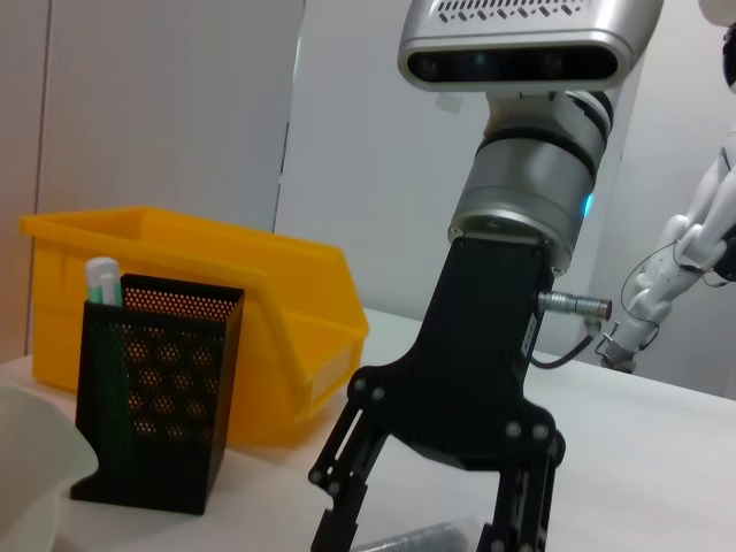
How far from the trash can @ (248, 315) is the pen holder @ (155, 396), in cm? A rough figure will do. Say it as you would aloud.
Nine centimetres.

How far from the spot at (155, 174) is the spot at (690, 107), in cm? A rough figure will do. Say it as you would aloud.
Two hundred thirteen centimetres.

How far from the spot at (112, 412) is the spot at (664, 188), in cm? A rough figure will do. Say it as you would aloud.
Two hundred thirty-five centimetres.

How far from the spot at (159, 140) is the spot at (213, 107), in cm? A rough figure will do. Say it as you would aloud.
Nine centimetres.

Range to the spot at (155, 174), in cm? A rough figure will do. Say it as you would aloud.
Sixty-six centimetres.

